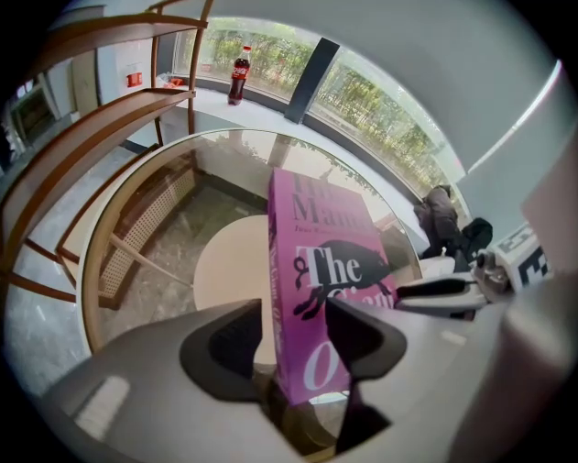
Q: Please compare the point at (319, 282) and the point at (244, 174) and say which is nearer to the camera.
[A] the point at (244, 174)
[B] the point at (319, 282)
A: B
Q: What's the spatial distance between the point at (319, 282) and the point at (182, 172)?
[A] 43.9 centimeters
[B] 25.7 centimeters
A: B
Q: Please compute the straight-line distance between the point at (298, 259) and the point at (312, 132).
[A] 23.2 centimeters
[B] 65.5 centimeters
[C] 39.0 centimeters
[D] 13.8 centimeters
A: B
Q: camera to the point at (312, 132) distance pls
[A] 27.3 centimeters
[B] 54.8 centimeters
A: B
Q: Which of the point at (298, 259) and the point at (198, 184) is at the front, depth-wise?
[A] the point at (298, 259)
[B] the point at (198, 184)
A: A
Q: Which is the far one, the point at (182, 172) or the point at (355, 131)?
[A] the point at (355, 131)
[B] the point at (182, 172)
A: A
Q: The point at (198, 184) and the point at (355, 131): distance?
[A] 159.4 centimeters
[B] 18.2 centimeters
[C] 37.5 centimeters
[D] 77.3 centimeters
A: D
